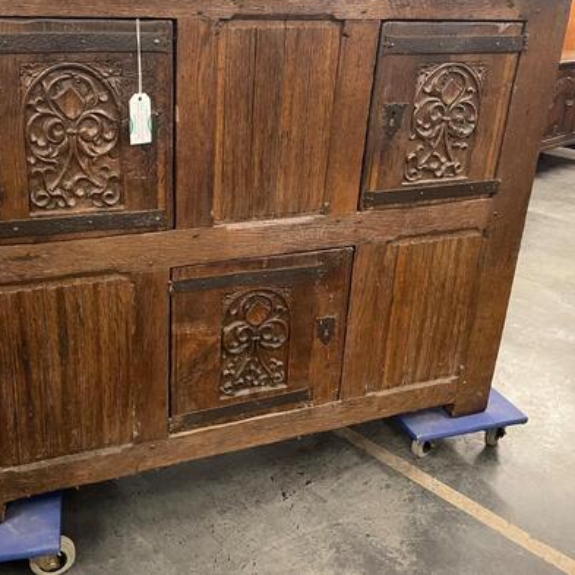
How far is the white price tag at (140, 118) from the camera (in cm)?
140.3
